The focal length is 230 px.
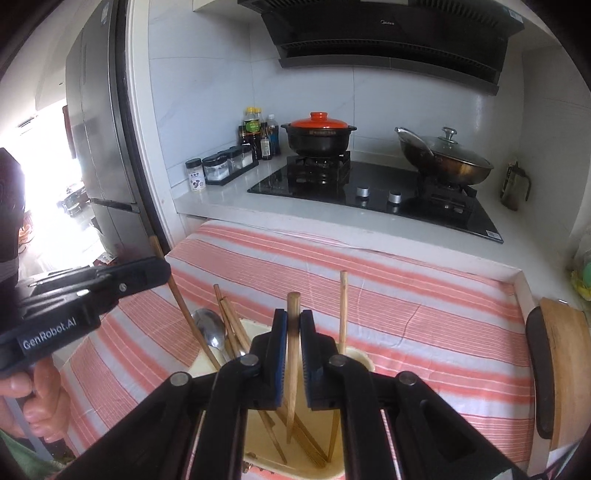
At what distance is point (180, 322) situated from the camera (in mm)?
363

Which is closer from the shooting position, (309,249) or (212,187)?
(309,249)

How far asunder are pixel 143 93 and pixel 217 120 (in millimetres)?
359

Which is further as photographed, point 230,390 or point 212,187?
point 212,187

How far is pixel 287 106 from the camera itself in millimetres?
881

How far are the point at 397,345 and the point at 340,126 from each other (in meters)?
0.613

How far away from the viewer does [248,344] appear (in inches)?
8.01

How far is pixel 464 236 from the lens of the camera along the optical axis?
43.2 cm

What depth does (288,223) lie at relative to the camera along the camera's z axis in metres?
0.540

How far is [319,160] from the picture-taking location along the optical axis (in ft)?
2.296

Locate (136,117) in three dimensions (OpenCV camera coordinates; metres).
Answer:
(-0.446, -0.399, 0.448)

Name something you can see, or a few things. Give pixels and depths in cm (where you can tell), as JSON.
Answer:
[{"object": "wooden cutting board", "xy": [562, 362]}, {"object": "cream utensil holder", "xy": [360, 356]}, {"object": "metal spoon", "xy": [211, 329], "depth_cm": 21.2}, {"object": "fridge", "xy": [100, 140]}]

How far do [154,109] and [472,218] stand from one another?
3.251ft

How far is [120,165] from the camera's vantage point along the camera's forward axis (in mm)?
618

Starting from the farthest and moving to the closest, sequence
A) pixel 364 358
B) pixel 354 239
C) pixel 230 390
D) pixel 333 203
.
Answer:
pixel 333 203
pixel 354 239
pixel 364 358
pixel 230 390

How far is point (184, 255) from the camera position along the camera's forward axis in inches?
20.43

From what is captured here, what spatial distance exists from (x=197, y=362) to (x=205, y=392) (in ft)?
0.484

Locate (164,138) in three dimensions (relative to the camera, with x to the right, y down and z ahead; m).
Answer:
(-0.402, -0.369, 0.567)
